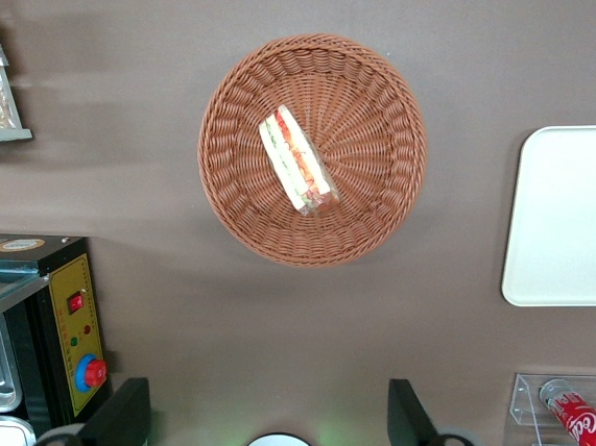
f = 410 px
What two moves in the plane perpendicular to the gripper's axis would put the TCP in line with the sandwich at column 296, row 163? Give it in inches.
Right: 0.3in; up: 4.2in.
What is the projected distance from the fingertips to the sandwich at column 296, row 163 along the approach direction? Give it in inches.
13.3in.
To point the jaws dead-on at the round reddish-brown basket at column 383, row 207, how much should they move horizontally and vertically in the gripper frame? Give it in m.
Right: 0.127m; up: 0.051m.
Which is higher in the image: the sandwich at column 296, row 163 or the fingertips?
The sandwich at column 296, row 163.
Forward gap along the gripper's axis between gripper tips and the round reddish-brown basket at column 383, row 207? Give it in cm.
41.1cm.
